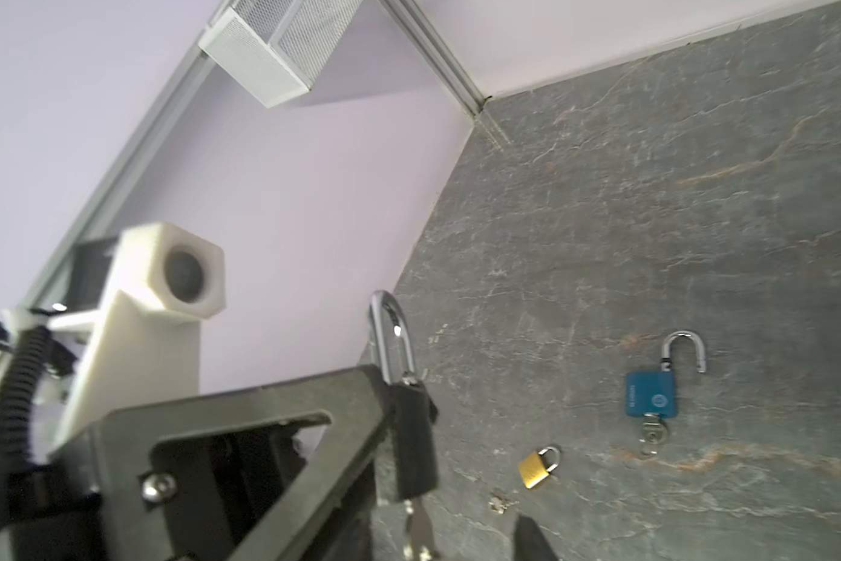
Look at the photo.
Along the image's vertical axis, the blue padlock at (650, 386) is displaced from the brass padlock at (533, 471) in this direction: up.
Direction to move the gripper sideways, away from the brass padlock at (533, 471): left.
Looking at the blue padlock at (650, 386), you'd find the gripper off to the left in this shot.
